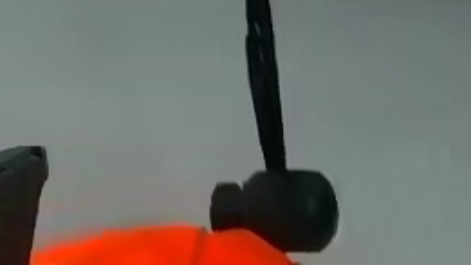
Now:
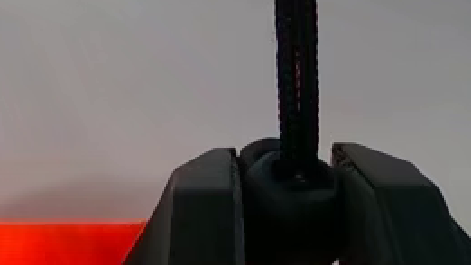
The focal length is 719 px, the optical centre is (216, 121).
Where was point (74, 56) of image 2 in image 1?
[192, 138]
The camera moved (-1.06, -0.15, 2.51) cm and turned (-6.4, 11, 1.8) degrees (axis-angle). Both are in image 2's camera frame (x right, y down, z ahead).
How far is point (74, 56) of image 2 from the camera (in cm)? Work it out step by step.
Match in image 1: (192, 138)
Lens distortion: small
Without the rotation = (192, 138) rotated by (6.4, -11, -1.8) degrees = (50, 60)
Disparity in x = 50 - 74 = -24 px
Pixels from centre = 50 - 216 = -166 px
Depth = (focal length * move right - pixels from centre * move ahead) / disparity = (719 * (-1.06) - (-166) * 2.51) / (-24) = (-762.14 - (-416.66)) / (-24) = -345.48 / (-24) = 14.4 cm
